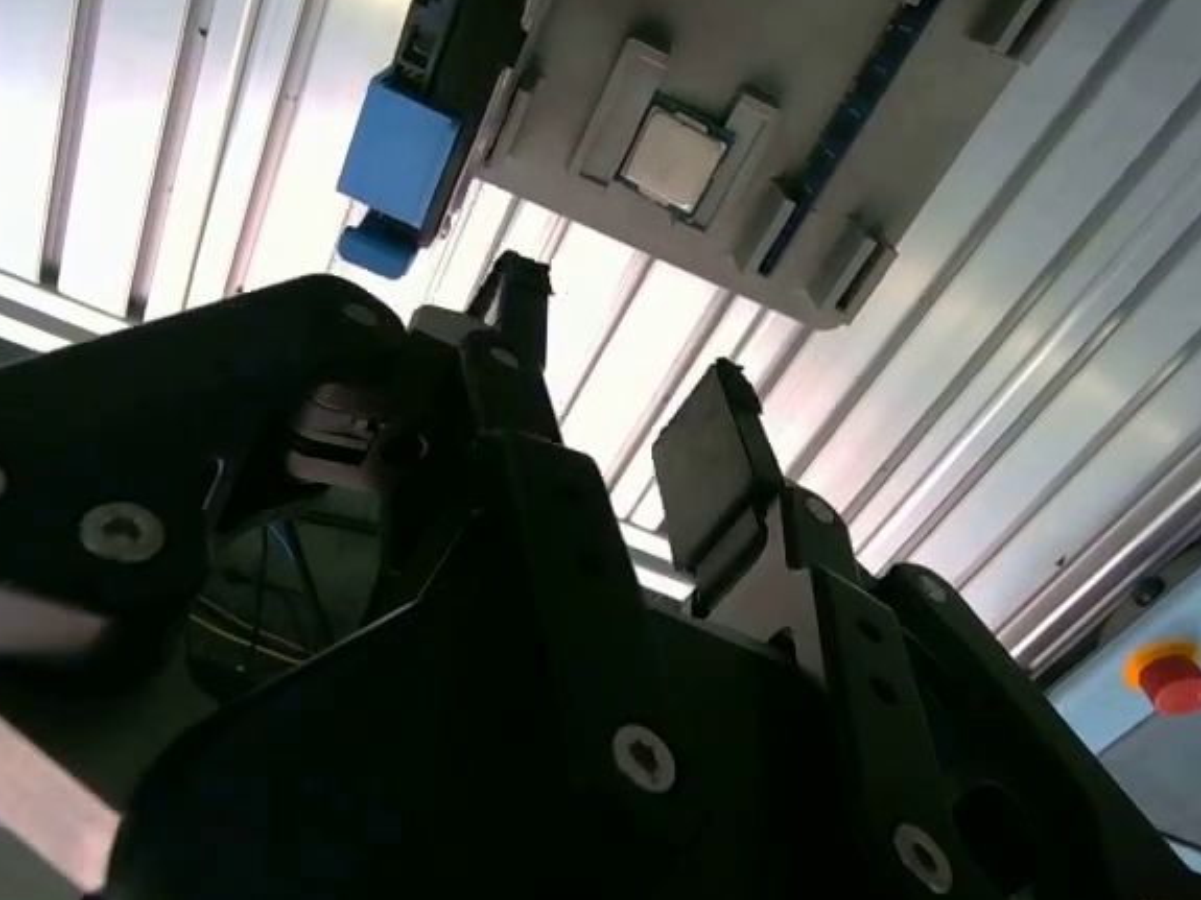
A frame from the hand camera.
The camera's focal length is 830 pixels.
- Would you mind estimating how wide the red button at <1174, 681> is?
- I'd estimate 30 millimetres.
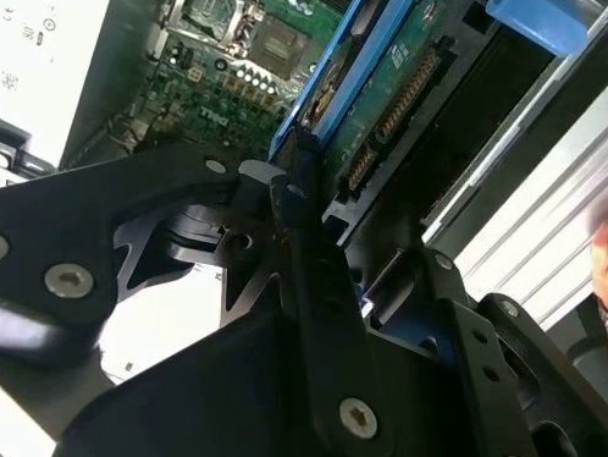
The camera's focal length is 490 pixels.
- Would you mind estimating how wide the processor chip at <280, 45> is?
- I'd estimate 41 millimetres.
